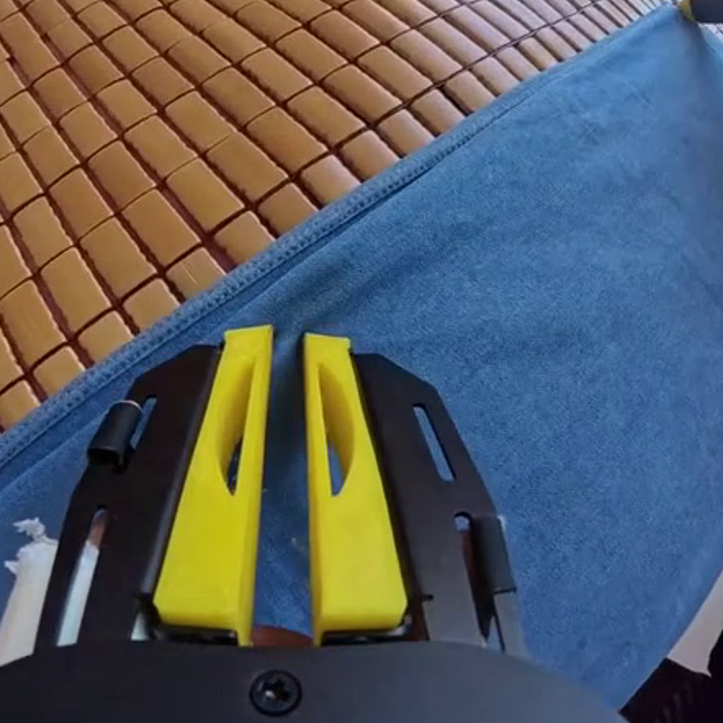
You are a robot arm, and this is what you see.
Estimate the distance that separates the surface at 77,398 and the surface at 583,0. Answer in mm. Close to 453 mm.
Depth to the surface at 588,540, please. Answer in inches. Roughly 7.7 in from the viewpoint.
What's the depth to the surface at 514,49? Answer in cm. Estimated at 25.5 cm.
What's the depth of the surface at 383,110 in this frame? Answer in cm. That's 22.7 cm.
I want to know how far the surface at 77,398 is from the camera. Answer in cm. Approximately 16.9 cm.
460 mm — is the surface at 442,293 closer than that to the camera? yes
